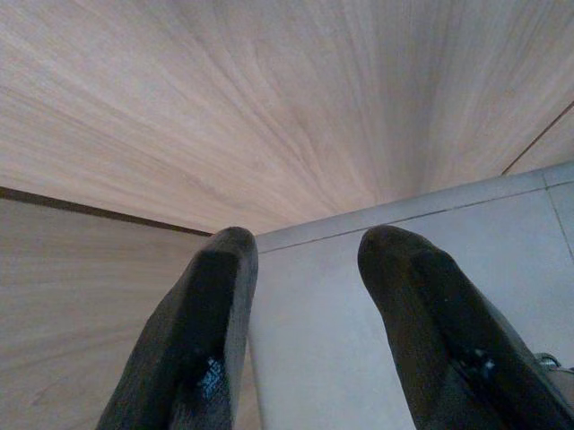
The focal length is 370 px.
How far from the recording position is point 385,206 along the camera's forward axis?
694 mm

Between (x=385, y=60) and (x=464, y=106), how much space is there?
13.8 cm

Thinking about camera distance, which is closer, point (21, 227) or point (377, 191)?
point (21, 227)

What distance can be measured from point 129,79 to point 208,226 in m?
0.40

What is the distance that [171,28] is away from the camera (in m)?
0.17

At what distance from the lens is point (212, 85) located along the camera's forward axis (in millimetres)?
225

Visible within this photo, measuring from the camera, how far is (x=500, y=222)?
639 mm

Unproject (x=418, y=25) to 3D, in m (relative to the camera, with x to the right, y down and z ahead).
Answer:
(0.076, -0.106, 0.209)

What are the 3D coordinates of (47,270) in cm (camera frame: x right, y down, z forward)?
(-24.1, 6.3, 36.4)

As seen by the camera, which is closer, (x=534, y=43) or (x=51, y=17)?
(x=51, y=17)

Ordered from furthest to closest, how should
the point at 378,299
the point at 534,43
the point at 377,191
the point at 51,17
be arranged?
the point at 377,191 > the point at 534,43 > the point at 51,17 > the point at 378,299

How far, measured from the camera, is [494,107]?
1.143 ft

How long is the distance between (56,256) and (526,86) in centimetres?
47.8

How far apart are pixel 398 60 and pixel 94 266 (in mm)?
380

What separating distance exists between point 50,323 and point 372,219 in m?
0.53

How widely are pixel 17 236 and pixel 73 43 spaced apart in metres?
0.25

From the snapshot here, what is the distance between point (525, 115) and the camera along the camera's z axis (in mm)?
383

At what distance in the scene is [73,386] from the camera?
0.37m

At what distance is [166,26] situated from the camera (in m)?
0.17

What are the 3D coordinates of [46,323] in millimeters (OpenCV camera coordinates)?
(-237, 114, 354)

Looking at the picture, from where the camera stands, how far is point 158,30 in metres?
0.17

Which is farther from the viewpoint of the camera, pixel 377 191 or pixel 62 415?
pixel 377 191

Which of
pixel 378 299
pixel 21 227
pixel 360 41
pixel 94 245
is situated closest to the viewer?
pixel 378 299
